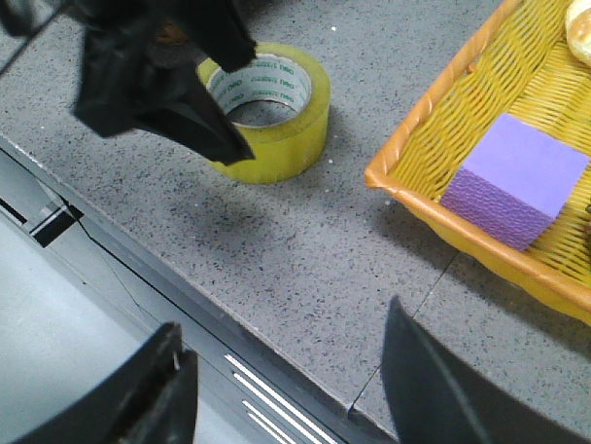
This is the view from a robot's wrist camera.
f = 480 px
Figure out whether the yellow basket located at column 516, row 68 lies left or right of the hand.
Right
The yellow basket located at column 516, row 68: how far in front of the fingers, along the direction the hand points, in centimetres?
32.5 cm
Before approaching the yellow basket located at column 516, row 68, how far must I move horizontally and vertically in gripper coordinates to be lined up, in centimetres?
Right 19.4 cm, up 4.9 cm
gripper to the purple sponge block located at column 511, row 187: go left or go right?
Right
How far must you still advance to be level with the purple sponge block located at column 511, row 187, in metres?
0.174 m
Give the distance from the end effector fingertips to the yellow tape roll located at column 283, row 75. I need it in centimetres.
32.2 cm
